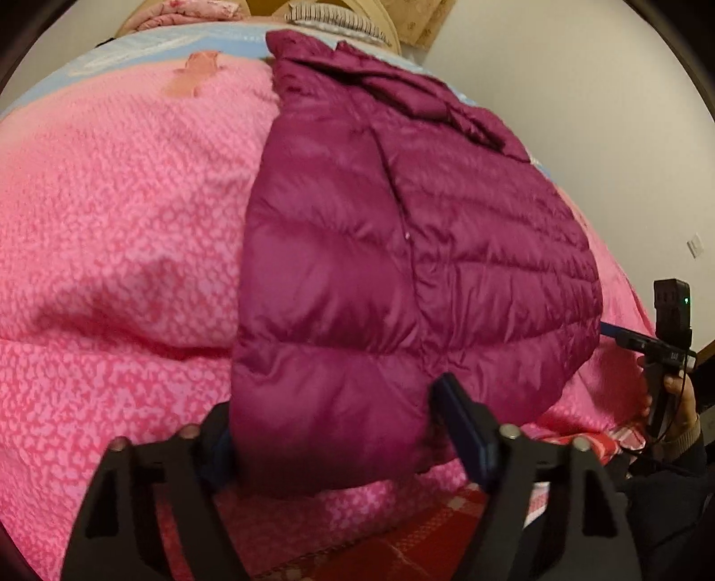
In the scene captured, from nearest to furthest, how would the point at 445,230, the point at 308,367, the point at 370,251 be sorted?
the point at 308,367 → the point at 370,251 → the point at 445,230

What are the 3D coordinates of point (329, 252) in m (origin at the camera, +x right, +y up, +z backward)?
(-0.008, 0.021, -0.106)

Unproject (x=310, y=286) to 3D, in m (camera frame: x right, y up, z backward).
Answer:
(-0.014, 0.006, -0.098)

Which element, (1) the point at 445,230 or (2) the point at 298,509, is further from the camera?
(1) the point at 445,230

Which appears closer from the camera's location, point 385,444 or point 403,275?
point 385,444

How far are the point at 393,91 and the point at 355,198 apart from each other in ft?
0.599

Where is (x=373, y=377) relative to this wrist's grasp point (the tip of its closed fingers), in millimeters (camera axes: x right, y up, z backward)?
(10, 6, 26)

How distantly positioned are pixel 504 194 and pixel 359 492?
0.241 meters

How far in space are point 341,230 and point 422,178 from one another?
8.1 cm

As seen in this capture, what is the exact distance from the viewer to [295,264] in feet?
0.322

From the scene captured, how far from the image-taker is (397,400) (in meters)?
0.105

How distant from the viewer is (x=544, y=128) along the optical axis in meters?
1.080

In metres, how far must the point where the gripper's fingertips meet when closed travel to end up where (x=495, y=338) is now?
0.088

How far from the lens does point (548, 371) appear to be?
0.156 meters

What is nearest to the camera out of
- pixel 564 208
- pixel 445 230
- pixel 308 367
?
pixel 308 367

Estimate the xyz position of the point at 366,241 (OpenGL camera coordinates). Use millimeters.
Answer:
(8, 28, -121)

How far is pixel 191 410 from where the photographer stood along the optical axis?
0.098m

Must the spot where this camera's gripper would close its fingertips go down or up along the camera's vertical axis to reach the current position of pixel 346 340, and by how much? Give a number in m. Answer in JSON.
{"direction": "up", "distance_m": 0.021}

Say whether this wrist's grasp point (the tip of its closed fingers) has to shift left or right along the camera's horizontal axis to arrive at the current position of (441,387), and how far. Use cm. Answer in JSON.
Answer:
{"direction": "right", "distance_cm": 3.8}

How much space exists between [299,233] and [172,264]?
58mm

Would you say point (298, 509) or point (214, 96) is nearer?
point (298, 509)

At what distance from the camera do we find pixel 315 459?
0.086 meters

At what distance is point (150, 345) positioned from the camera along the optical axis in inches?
4.14

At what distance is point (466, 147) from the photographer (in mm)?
215

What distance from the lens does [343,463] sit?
9.0cm

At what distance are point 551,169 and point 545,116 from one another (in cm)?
36.1

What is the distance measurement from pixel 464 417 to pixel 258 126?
0.675ft
